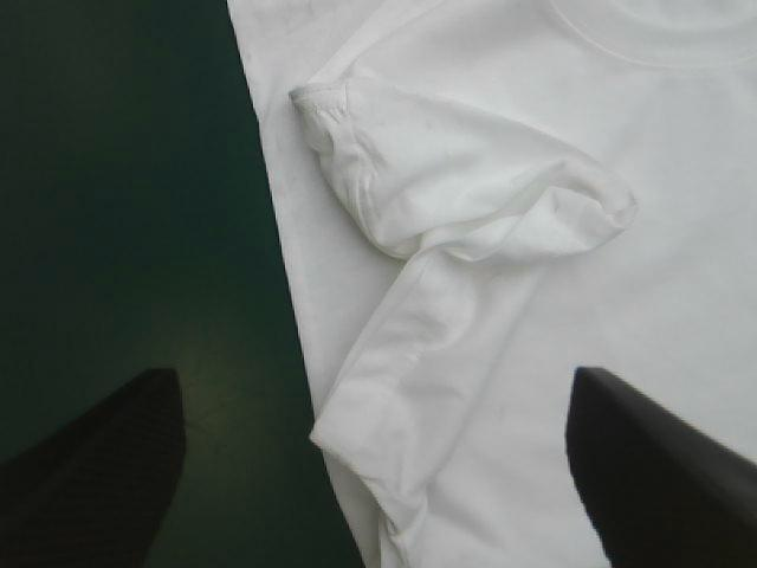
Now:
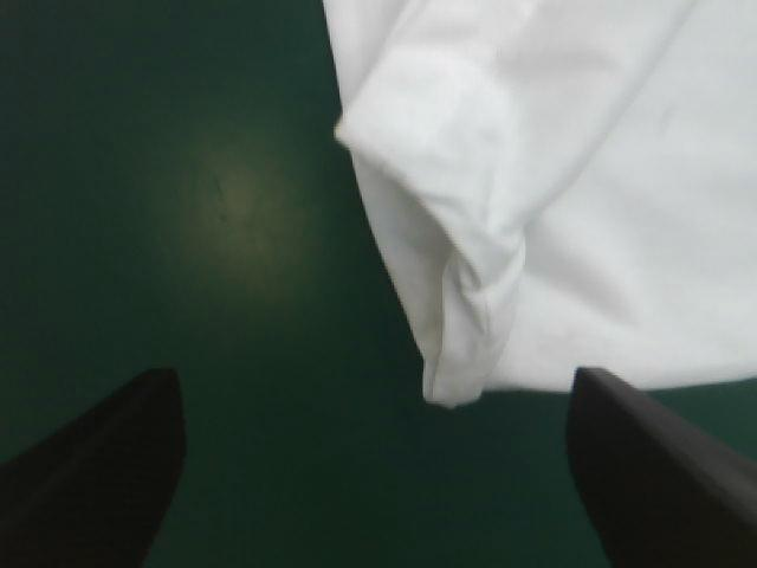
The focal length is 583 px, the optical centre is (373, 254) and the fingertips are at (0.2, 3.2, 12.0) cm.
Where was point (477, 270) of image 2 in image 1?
[395, 523]
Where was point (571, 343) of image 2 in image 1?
[463, 563]
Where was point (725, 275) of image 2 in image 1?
[550, 509]
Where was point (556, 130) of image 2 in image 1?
[435, 429]
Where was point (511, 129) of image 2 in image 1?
[411, 428]
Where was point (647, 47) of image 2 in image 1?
[476, 385]
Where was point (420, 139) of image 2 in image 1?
[358, 440]
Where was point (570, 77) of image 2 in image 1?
[439, 398]
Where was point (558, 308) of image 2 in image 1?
[453, 539]
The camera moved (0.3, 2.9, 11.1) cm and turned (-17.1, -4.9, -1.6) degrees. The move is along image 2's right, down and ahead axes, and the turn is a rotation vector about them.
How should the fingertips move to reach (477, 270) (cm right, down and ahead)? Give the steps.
In image 1: (395, 523)
Lens distortion: too large to triangulate
Depth by eye ≈ 14.2 cm
Right of the camera = (x - centre x) * depth / focal length = (477 - 373) * 14.2 / 583 = 2.5 cm
Down from the camera = (y - centre y) * depth / focal length = (270 - 254) * 14.2 / 583 = 0.4 cm
From the fingertips = (right, down, depth) - fingertips = (2.5, 0.4, 14.2) - (0.2, 3.2, 12.0) = (2.3, -2.8, 2.2) cm
Between the fingers? no
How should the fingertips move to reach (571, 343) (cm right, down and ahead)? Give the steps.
In image 1: (463, 563)
Lens distortion: small
With the camera's turn undone = (463, 563) rotated by (17.1, 4.9, 1.6) degrees = (498, 371)
Disparity in x = 498 - 571 = -73 px
Pixels from centre = 498 - 373 = 125 px
Depth = (focal length * move right - pixels from centre * move ahead) / disparity = (583 * 0.3 - 125 * 11.1) / (-73) = (174.9 - 1387.5) / (-73) = -1212.6 / (-73) = 16.6 cm
Right of the camera = (x - centre x) * depth / focal length = (571 - 373) * 16.6 / 583 = 5.6 cm
Down from the camera = (y - centre y) * depth / focal length = (343 - 254) * 16.6 / 583 = 2.5 cm
From the fingertips = (right, down, depth) - fingertips = (5.6, 2.5, 16.6) - (0.2, 3.2, 12.0) = (5.4, -0.7, 4.6) cm
Between the fingers? no
